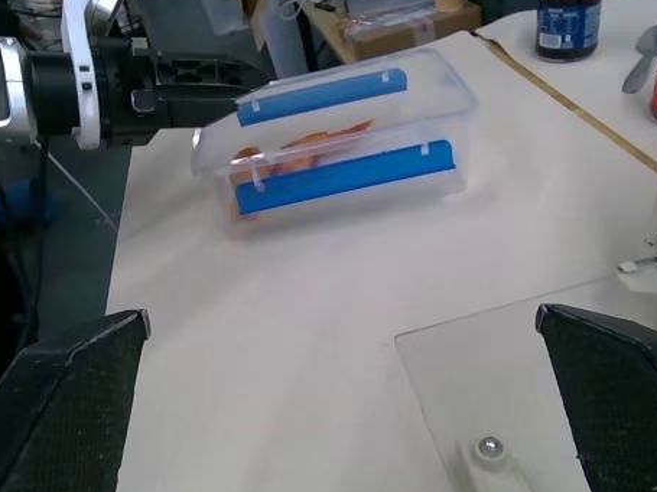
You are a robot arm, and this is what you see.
**Does the camera see pixel (595, 341) from a shorter distance than pixel (351, 176)? (yes/no)**
yes

**I'm wondering how far pixel (168, 120) is from pixel (116, 374). Use centimeters. Digits only.**
30.7

**Given 90 centimetres, is pixel (168, 120) nearer the camera than that? (yes/no)**
yes

